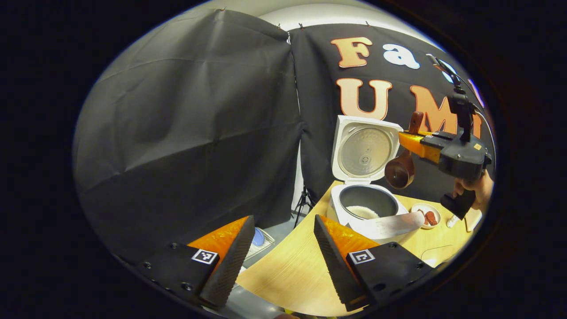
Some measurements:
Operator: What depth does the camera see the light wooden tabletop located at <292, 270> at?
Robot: 10.9in.
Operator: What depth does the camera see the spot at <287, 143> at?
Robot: 36.2in.
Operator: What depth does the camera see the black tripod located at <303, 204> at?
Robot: 49.1in.
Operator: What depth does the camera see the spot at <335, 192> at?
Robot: 16.9in.
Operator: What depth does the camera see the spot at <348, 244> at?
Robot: 3.3in.
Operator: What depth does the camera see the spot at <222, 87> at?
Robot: 17.5in.
